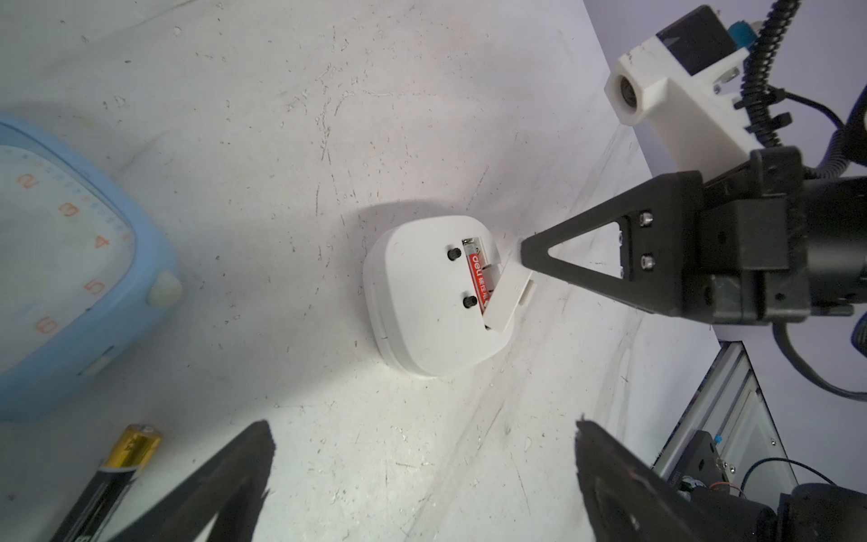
Looking through the gripper camera, what's the vertical distance between the gripper's aim line and the pale blue square plastic clock at (88, 264), in centimetres? Leave out the unit. Count down as positive.

-3.8

Which way must you shift to be aligned with the pale blue square plastic clock at (88, 264): left or right?

left

How far do the fingertips need to slide left or right to match up with the white rounded-square plastic alarm at (435, 339), in centimetres? Leave out the unit. Count left as positive.

-0.5

gripper pushed 5.3 centimeters where it points... still short of the white rounded-square plastic alarm at (435, 339)? Answer yes or no.

Yes.

What's the z-distance of the pale blue square plastic clock at (88, 264) from the camera, in centimetres? Leave out the unit.

11.3

